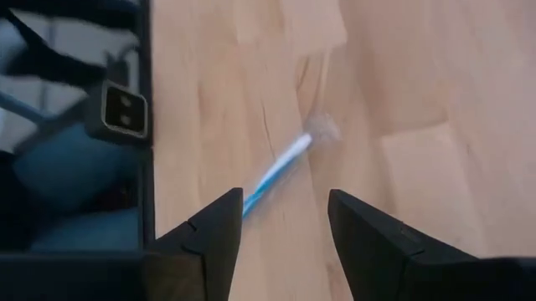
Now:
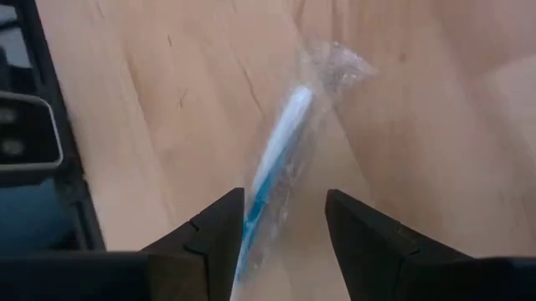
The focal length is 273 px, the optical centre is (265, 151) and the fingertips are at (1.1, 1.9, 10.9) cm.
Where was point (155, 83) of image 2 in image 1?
[211, 101]
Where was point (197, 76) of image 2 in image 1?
[236, 103]
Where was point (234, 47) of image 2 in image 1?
[261, 95]
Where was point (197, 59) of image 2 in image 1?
[239, 94]
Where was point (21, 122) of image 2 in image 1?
[132, 108]
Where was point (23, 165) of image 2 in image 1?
[127, 131]
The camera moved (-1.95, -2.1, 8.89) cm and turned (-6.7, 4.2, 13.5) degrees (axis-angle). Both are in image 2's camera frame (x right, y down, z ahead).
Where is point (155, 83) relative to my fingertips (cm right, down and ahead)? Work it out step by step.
Same point in image 1: (211, 101)
Lens distortion: small
Corrected for the turn = (211, 101) rotated by (6.7, -4.2, -13.5) degrees = (174, 83)
Shift in x = 174 - 155 = 19 px
Pixels from centre = 174 - 265 = -91 px
Depth = (focal length * move right - pixels from centre * move ahead) / shift = (273 * (-1.95) - (-91) * 8.89) / 19 = (-532.35 - (-808.99)) / 19 = 276.64 / 19 = 14.6 cm
Right of the camera = (x - centre x) * depth / focal length = (155 - 265) * 14.6 / 273 = -5.9 cm
Down from the camera = (y - centre y) * depth / focal length = (83 - 151) * 14.6 / 273 = -3.6 cm
Offset = (right, down, depth) - fingertips = (-5.9, -3.6, 14.6) - (1.1, 1.9, 10.9) = (-7.0, -5.5, 3.7) cm
Is that point where the fingertips would close? no
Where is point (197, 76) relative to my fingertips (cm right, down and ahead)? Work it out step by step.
Same point in image 1: (236, 103)
Lens distortion: small
Corrected for the turn = (236, 103) rotated by (6.7, -4.2, -13.5) degrees = (200, 80)
Shift in y = 80 - 76 = 4 px, too small to triangulate
Depth ≈ 13.4 cm
Right of the camera = (x - centre x) * depth / focal length = (197 - 265) * 13.4 / 273 = -3.3 cm
Down from the camera = (y - centre y) * depth / focal length = (76 - 151) * 13.4 / 273 = -3.7 cm
Offset = (right, down, depth) - fingertips = (-3.3, -3.7, 13.4) - (1.1, 1.9, 10.9) = (-4.4, -5.6, 2.5) cm
Is that point where the fingertips would close? no
